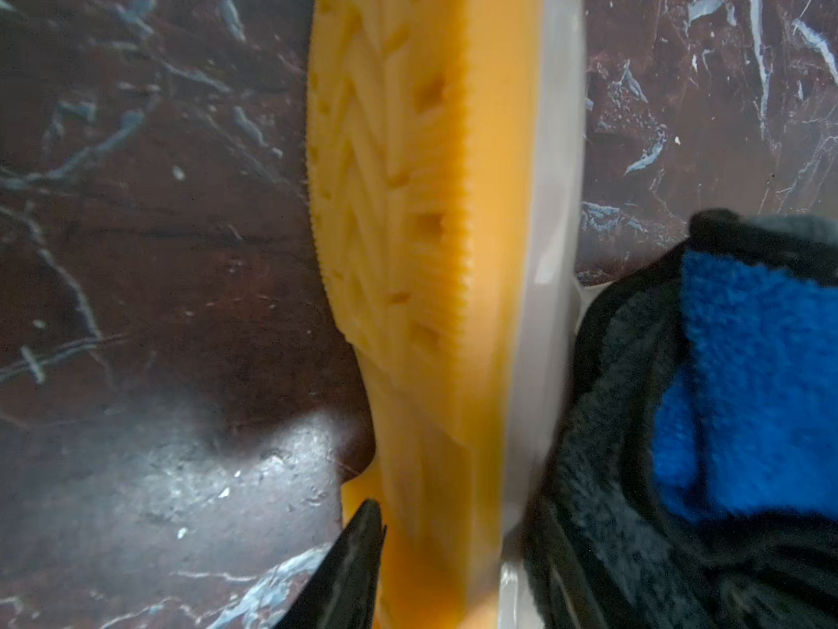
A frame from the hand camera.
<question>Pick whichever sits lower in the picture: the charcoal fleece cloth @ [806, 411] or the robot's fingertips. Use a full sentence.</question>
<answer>The robot's fingertips are lower in the picture.</answer>
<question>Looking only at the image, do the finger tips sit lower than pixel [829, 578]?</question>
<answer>No.</answer>
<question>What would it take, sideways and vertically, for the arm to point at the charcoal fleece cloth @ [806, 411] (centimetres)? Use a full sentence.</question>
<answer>To center the charcoal fleece cloth @ [806, 411] on the tool axis, the gripper moves 6.1cm to the right and 4.6cm up.</answer>
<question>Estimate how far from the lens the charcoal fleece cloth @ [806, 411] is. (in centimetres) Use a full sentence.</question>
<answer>The depth of the charcoal fleece cloth @ [806, 411] is 6.1cm.</answer>
